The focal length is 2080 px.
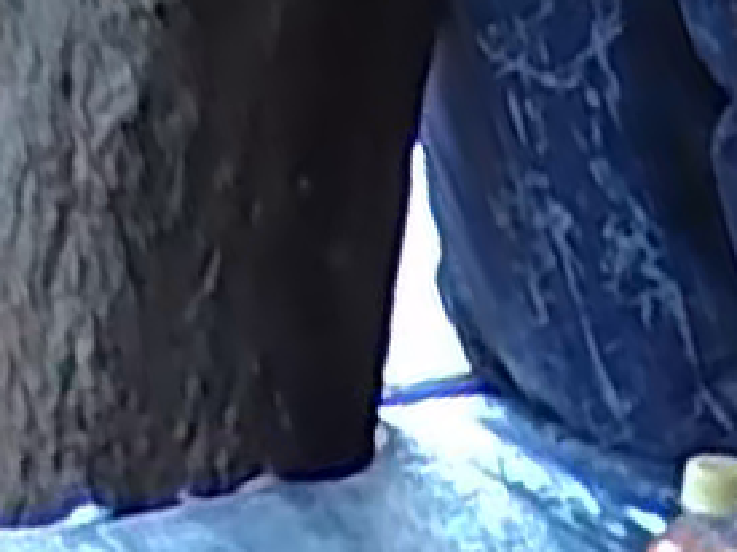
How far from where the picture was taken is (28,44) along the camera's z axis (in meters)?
1.185

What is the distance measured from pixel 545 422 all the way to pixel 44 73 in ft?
1.455

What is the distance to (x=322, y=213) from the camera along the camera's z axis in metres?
1.269

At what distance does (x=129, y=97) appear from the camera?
1165 millimetres

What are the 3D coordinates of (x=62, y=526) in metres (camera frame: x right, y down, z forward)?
(-0.164, 0.136, 1.169)

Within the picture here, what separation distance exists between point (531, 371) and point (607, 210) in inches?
6.81

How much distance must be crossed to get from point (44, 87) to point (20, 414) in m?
0.187

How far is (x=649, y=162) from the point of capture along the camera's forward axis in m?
1.266

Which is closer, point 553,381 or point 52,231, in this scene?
point 52,231

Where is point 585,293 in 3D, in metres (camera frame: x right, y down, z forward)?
(0.139, 0.012, 1.334)

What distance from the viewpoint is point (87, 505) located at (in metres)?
1.187

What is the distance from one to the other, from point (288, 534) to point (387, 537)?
0.178 ft

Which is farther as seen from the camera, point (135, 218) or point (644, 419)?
point (644, 419)

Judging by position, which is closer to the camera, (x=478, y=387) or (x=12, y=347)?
(x=12, y=347)

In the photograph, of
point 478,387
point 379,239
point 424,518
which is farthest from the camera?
point 478,387

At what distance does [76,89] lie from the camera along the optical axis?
116.4 centimetres

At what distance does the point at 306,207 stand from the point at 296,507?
7.35 inches

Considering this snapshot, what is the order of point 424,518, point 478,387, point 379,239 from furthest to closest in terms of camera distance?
point 478,387
point 379,239
point 424,518

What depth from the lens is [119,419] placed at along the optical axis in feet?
3.942

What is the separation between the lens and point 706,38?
117.5cm

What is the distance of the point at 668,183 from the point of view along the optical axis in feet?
4.161

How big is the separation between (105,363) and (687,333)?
1.213 ft

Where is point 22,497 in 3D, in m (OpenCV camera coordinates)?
(-0.192, 0.123, 1.208)
